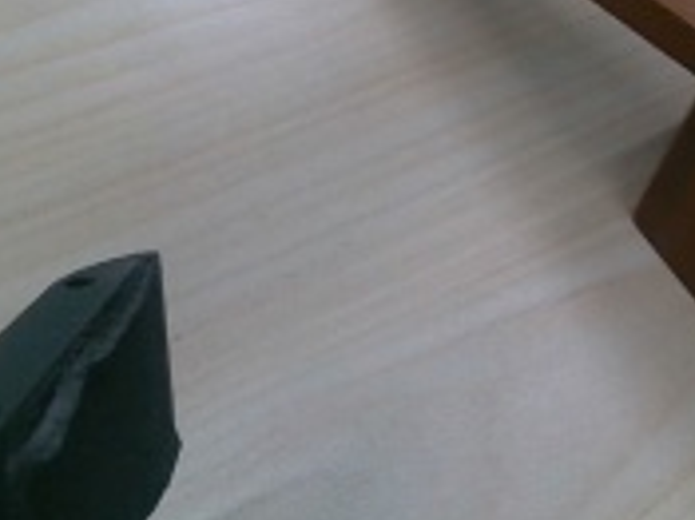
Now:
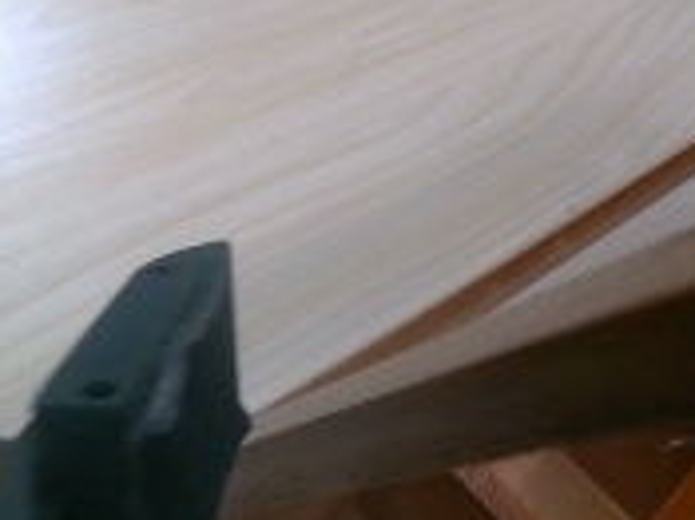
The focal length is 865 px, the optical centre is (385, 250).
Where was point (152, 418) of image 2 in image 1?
on the gripper
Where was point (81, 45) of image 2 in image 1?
out of view
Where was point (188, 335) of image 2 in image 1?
on the gripper
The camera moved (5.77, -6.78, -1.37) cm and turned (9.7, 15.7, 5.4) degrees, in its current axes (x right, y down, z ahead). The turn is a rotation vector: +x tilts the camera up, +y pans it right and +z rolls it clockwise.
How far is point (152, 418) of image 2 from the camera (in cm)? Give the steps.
In image 1: it moves with the camera, so can't triangulate
Depth by eye ~ 7.7 cm
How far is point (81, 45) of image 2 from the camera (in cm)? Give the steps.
In image 1: out of view, so can't triangulate
Depth by eye ~ 34.4 cm
